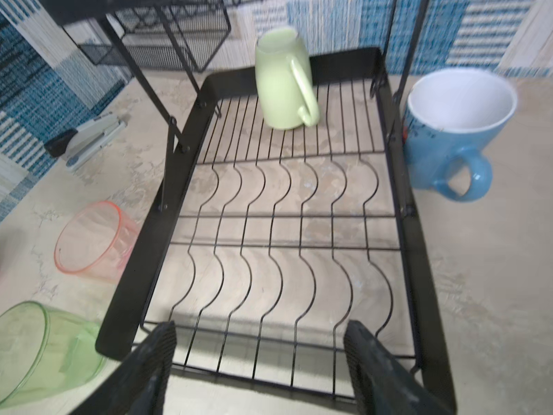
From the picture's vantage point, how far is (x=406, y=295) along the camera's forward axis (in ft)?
0.812

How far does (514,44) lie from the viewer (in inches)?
14.40

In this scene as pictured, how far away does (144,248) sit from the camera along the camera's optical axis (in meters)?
0.267

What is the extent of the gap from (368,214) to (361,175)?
0.169ft

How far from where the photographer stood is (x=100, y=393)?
0.058 m

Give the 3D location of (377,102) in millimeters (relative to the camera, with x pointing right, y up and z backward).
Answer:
(151, 147, -364)

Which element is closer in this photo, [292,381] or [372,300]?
[292,381]

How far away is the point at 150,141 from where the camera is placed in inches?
18.42

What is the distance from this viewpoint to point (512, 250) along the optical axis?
0.844ft

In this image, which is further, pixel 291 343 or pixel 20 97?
pixel 20 97

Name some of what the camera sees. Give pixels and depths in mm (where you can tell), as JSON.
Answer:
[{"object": "light blue mug", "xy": [450, 137], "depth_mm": 220}, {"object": "black wire dish rack", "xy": [132, 287]}]

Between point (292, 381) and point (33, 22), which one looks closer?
point (292, 381)

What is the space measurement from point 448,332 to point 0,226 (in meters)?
0.747

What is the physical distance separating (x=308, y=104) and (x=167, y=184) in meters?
0.212

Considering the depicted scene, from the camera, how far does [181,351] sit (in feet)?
0.845

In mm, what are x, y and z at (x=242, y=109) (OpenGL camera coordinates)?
(-67, 174, -439)

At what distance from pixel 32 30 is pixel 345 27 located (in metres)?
0.662

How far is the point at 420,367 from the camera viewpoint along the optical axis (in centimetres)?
21.8
